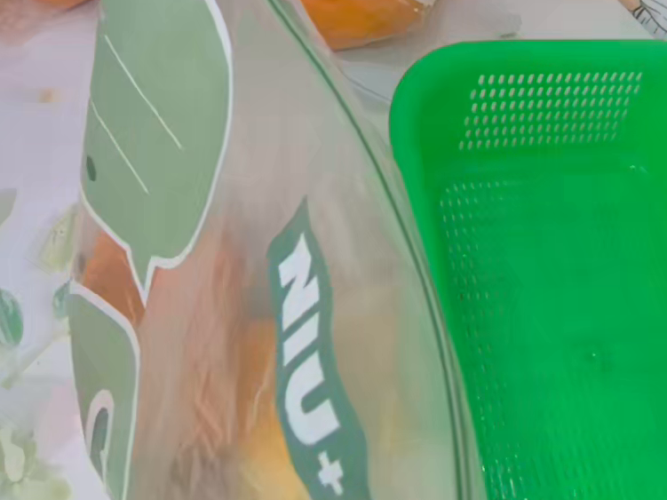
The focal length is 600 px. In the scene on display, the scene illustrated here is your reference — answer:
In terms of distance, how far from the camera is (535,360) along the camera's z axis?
1.292 feet

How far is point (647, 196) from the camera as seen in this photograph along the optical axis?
0.434m

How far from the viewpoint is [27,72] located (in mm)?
462

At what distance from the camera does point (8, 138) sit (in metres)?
0.444

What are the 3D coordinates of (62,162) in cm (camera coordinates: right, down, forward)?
(-17.1, -5.7, 43.9)

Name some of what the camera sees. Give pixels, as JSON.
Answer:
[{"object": "zip-top bag", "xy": [177, 114]}]

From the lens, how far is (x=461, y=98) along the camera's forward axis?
38.9cm

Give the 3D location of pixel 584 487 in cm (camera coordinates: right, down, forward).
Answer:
(16.1, 14.1, 36.7)

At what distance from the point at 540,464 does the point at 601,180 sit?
20.6 cm

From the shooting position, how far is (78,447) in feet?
1.251

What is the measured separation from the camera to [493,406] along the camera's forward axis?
1.263 ft

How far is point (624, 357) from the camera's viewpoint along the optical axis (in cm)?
39.3

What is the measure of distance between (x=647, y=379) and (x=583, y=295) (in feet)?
0.225
